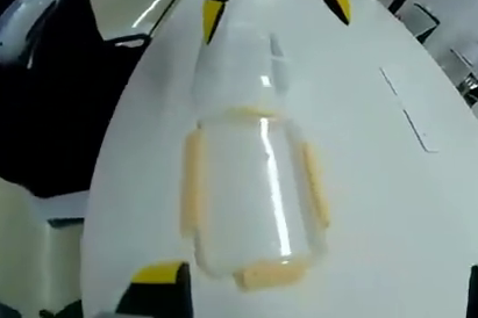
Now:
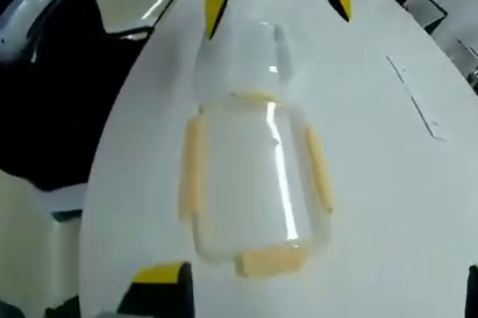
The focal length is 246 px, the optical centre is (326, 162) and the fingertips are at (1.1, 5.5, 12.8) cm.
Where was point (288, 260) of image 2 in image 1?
[286, 273]
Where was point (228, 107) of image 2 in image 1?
[225, 123]
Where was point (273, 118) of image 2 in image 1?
[267, 134]
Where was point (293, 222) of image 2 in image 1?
[288, 236]
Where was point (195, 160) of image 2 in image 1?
[194, 176]
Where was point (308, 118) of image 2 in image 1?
[305, 134]
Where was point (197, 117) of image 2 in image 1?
[195, 132]
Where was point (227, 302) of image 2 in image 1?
[228, 314]
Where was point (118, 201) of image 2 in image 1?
[119, 213]
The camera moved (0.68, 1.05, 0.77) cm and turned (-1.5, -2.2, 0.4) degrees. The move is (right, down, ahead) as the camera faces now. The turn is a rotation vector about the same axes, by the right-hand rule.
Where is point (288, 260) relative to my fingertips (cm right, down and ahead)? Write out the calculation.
Match in image 1: (286, 273)
Lens distortion: too large to triangulate
Estimated depth ≈ 22.5 cm
Right of the camera ≈ -3.8 cm
Down from the camera ≈ 9.6 cm
Offset = (right, down, depth) − fingertips = (-3.8, 9.6, 22.5) − (1.1, 5.5, 12.8) = (-4.9, 4.1, 9.7) cm
Is that point where the fingertips would close? no
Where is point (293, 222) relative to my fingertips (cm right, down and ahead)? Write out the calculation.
Match in image 1: (288, 236)
Lens distortion: small
With the camera's turn undone = (288, 236) rotated by (1.5, 2.2, -0.4) degrees = (298, 229)
Shift in y = 229 − 222 = 7 px, too small to triangulate
Estimated depth ≈ 25.2 cm
Right of the camera ≈ -3.5 cm
Down from the camera ≈ 6.3 cm
Offset = (right, down, depth) − fingertips = (-3.5, 6.3, 25.2) − (1.1, 5.5, 12.8) = (-4.6, 0.8, 12.4) cm
Is that point where the fingertips would close? no
